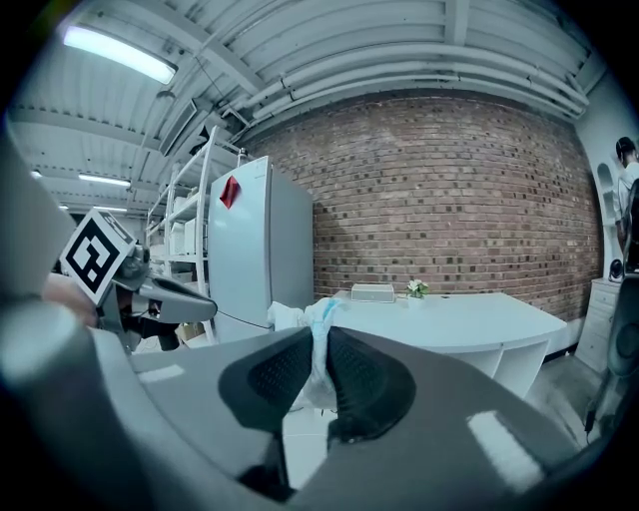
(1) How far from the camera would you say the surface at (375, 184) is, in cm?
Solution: 101.4cm.
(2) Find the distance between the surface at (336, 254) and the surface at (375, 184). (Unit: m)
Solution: 0.599m.
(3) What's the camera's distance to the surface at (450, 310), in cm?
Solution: 58.1cm.
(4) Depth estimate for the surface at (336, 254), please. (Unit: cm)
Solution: 114.5cm.
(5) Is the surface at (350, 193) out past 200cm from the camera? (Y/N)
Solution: N.
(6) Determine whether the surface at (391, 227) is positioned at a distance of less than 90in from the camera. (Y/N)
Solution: Y.
